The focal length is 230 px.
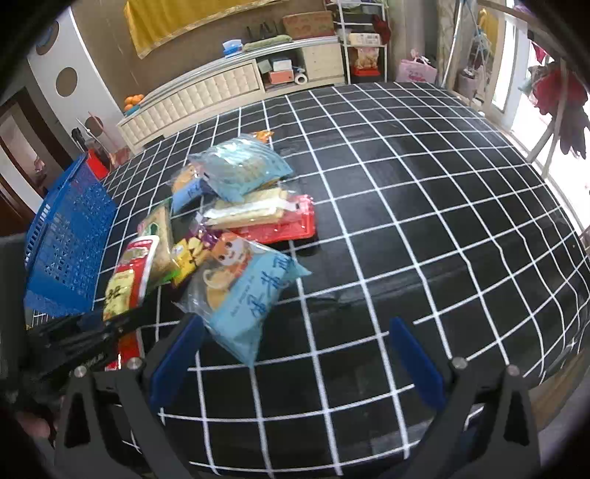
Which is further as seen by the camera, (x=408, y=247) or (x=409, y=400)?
(x=408, y=247)

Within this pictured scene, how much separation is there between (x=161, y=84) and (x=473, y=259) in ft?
7.085

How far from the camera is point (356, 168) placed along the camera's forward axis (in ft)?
0.814

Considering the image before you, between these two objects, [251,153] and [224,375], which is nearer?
[224,375]

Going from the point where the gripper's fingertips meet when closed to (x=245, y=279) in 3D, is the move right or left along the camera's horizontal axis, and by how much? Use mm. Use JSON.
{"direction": "left", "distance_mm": 38}

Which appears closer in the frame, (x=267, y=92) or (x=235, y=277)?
(x=235, y=277)

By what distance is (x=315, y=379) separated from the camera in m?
0.148

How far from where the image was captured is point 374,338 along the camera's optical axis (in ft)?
0.511

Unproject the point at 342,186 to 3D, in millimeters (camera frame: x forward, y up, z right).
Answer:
(237, 70, 51)

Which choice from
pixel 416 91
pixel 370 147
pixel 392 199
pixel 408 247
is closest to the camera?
pixel 408 247

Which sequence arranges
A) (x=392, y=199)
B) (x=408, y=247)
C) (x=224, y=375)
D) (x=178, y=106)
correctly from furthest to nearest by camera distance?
(x=178, y=106) > (x=392, y=199) > (x=408, y=247) > (x=224, y=375)

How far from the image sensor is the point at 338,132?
0.294 m

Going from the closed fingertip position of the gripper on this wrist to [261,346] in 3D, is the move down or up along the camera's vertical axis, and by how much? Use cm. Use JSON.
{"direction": "down", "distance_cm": 4.1}

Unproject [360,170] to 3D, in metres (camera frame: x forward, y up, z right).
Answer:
(0.246, 0.095, 0.075)

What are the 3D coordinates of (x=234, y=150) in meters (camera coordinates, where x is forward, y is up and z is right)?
(0.217, 0.106, -0.066)

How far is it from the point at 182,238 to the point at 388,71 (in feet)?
5.846

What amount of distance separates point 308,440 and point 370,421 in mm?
48

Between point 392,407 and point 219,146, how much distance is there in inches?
11.52

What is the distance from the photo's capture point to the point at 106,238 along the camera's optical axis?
287 millimetres

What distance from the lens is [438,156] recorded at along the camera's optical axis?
23.8cm

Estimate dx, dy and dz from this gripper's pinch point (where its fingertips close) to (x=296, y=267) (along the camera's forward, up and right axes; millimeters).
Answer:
(39, 24, -1)

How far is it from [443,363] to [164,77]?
2.152 m

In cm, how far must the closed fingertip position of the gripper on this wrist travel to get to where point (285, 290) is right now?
6.2

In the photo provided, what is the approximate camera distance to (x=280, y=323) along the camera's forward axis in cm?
17.7

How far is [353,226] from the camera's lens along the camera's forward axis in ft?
0.686

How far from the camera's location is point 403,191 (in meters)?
0.219

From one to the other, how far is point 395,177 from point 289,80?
4.923 feet
